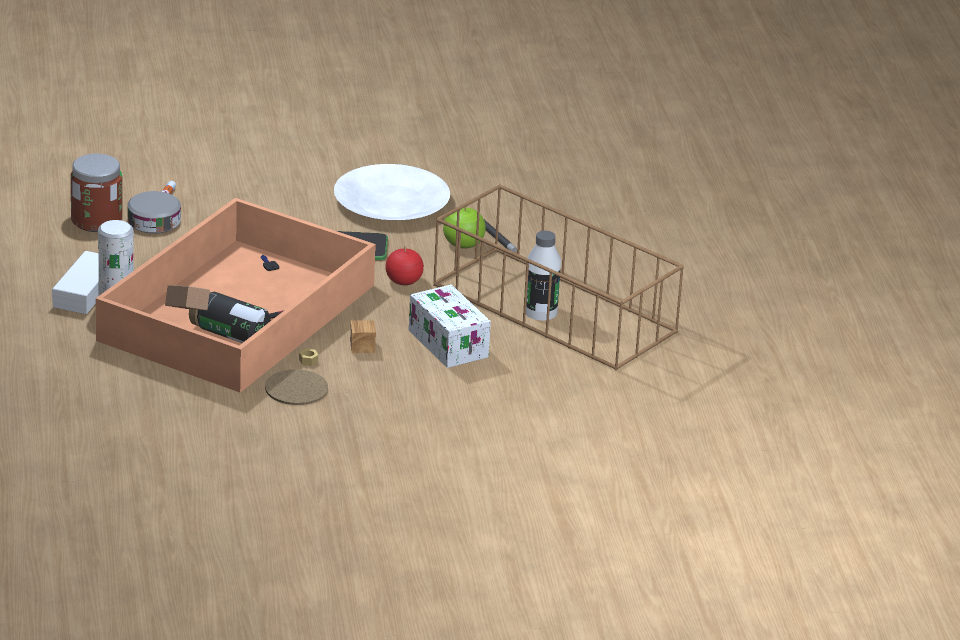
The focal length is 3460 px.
Q: What depth would a depth sensor at the camera report for the jar at [230, 317], in metres?
A: 5.20
Q: the depth at the cube at [363, 336], in metres?
A: 5.21
Q: What's the camera's distance to the coaster at [296, 387], in metres?
A: 5.13
Q: The nut at [308, 357] is how far from the camera, in metres?
A: 5.18
Q: For this image, determine the depth of the spot at pixel [249, 252]. Report lengths in metres.
A: 5.47
Q: What is the distance between the coaster at [296, 387] and the cube at [363, 336], measured point to point, in metres?
A: 0.15
